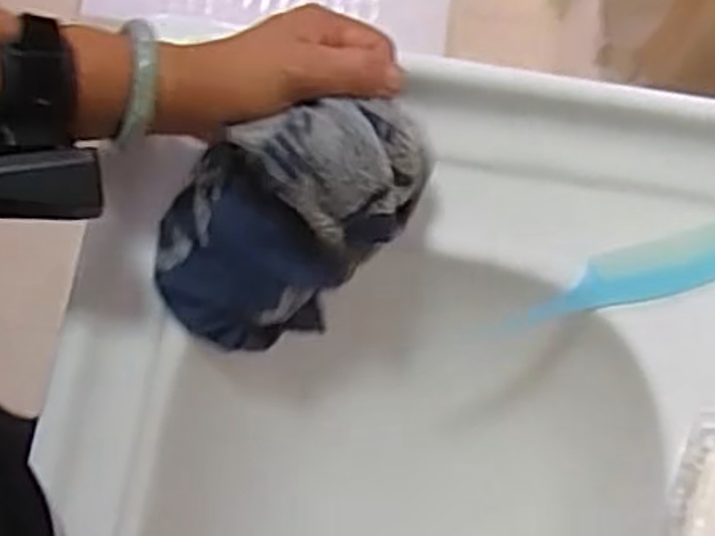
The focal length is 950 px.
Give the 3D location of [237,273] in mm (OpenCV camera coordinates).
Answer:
(-69, 3, 544)

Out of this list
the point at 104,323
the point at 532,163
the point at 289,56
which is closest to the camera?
the point at 289,56

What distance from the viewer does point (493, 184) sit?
596 mm

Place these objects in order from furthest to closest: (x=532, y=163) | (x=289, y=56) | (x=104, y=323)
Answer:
(x=532, y=163) → (x=104, y=323) → (x=289, y=56)

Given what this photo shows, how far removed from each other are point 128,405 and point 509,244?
24.8cm

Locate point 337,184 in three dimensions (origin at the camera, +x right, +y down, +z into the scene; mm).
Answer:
(-10, -43, 488)

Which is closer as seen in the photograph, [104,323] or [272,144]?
[272,144]

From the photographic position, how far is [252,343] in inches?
22.89

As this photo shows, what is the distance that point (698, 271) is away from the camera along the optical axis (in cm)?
59.5

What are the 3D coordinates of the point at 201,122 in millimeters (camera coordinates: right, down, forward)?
(-82, -77, 494)

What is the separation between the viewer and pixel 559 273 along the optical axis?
0.588 m

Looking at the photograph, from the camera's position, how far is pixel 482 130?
586mm

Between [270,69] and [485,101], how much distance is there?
161mm

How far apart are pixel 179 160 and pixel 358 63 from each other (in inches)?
6.12

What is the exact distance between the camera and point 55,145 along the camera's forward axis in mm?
452

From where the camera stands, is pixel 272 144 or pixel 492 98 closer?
pixel 272 144

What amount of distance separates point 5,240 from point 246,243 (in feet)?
2.709

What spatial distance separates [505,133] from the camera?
1.926 feet

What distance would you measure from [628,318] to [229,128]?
27.3 centimetres

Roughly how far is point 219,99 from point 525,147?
206 millimetres

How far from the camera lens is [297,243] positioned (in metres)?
0.541

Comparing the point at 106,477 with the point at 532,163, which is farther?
the point at 532,163

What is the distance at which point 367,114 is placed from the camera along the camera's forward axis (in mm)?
480
